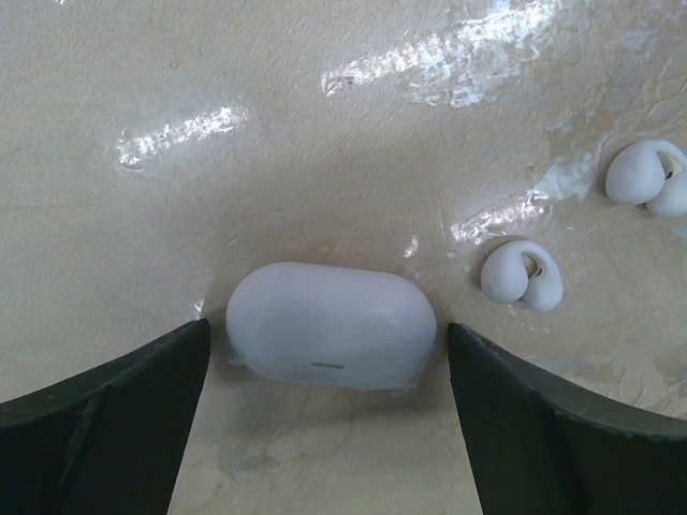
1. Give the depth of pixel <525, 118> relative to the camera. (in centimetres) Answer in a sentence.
Seen from the camera, pixel <525, 118> lies at a depth of 13.2 cm.
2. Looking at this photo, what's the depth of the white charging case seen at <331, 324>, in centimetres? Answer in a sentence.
The white charging case seen at <331, 324> appears at a camera distance of 12.7 cm.
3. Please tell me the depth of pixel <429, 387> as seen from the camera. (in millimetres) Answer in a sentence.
Along the camera's viewing axis, pixel <429, 387> is 158 mm out.
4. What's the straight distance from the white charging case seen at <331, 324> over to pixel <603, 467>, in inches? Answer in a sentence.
Pixel <603, 467> lies at a distance from the white charging case seen at <331, 324> of about 3.1 in.
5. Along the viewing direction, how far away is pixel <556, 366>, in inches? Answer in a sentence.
Along the camera's viewing axis, pixel <556, 366> is 6.1 in out.
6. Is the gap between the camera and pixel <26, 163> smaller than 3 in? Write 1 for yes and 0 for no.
0
